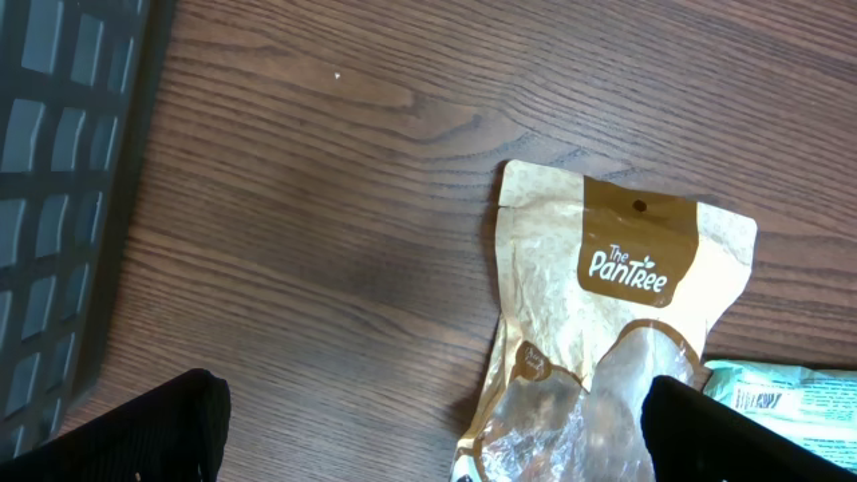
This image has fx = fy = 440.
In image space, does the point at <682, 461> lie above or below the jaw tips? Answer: In the camera image, the point at <682, 461> is below the jaw tips.
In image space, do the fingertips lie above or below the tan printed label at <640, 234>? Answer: In the photo, the fingertips are below the tan printed label at <640, 234>.
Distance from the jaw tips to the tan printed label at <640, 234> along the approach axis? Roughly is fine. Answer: It's 137 mm.
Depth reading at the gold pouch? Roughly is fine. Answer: It's roughly 227 mm from the lens.
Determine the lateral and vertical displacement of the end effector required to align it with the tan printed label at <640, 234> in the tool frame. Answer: The gripper should go 111 mm to the right and 25 mm down.
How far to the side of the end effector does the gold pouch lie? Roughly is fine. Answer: Just about 101 mm to the right.
